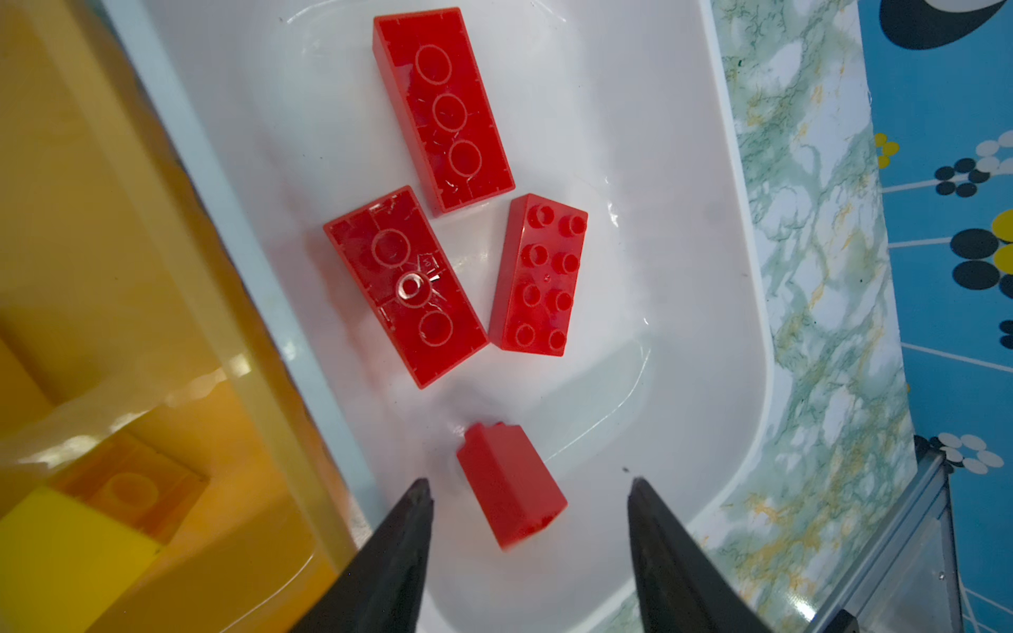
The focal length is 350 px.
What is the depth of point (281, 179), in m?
0.12
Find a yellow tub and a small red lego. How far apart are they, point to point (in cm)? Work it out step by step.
Yellow tub: at (135, 344), depth ≈ 11.4 cm
Small red lego: at (385, 242), depth ≈ 12.4 cm
Gap in the image plane ≈ 8.3 cm
Depth gap = 12.4 − 11.4 = 1.0 cm
Total distance = √(gap in the image plane² + depth gap²) = √(8.3² + 1.0²) = 8.4 cm
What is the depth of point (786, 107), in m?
0.25
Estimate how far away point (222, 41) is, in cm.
11.5
